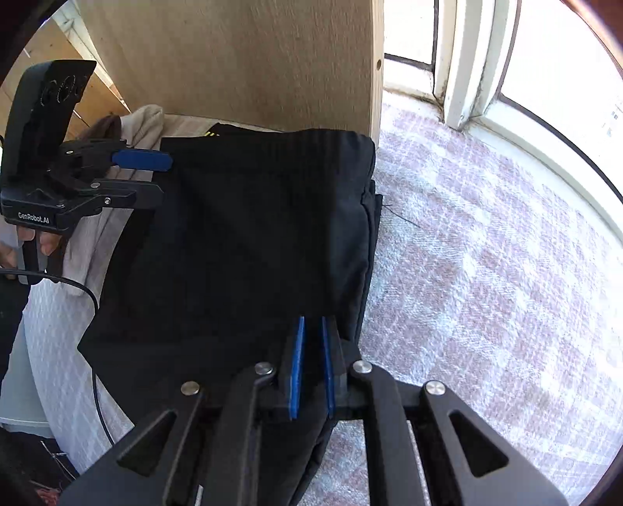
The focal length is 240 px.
Going straight from the surface at (238, 118) to the surface at (200, 218) covers 112 mm.
The surface at (444, 212) has a depth from the camera of 140 mm.
In camera coordinates, the surface at (290, 196) has a depth of 154 mm.
The depth at the surface at (515, 248) is 121 mm.
